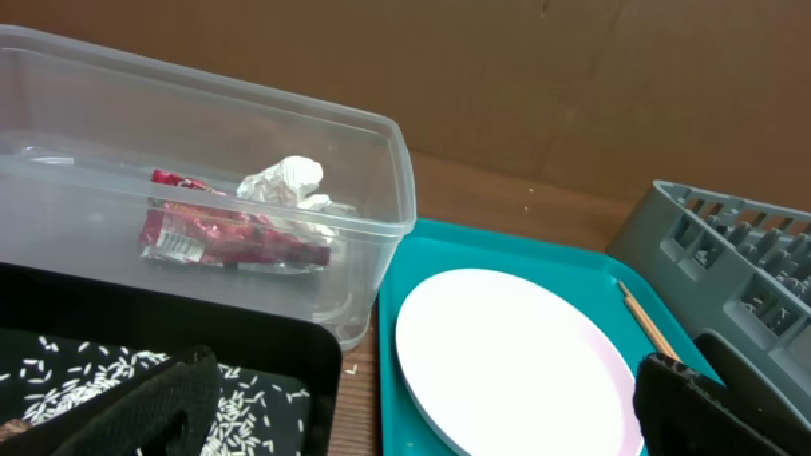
The gripper's remaining advance to be level with the teal plastic tray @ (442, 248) is thirty-one centimetres.
